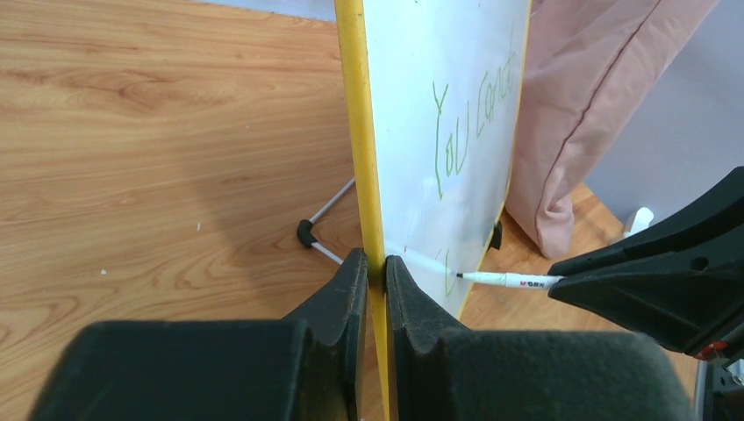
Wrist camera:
- Along the line the hand is pointing, how far ahead of the fingertips does the whiteboard seen at (x=445, y=46) lie?
[A] 3.1 inches
[B] 1.6 inches
- A
- how far left-right is the whiteboard seen at (x=445, y=46) relative to the hand
[A] 1.1 inches right
[B] 1.1 inches left
- A
